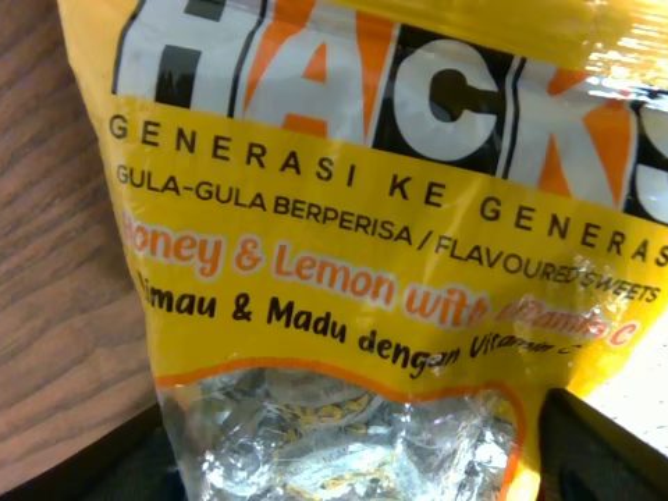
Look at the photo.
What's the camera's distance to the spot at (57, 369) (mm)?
131
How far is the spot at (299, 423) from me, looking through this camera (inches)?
3
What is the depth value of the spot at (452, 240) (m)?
0.07
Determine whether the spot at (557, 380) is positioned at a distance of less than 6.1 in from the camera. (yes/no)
yes
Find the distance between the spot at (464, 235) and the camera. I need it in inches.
3
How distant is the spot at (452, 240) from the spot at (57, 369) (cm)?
12
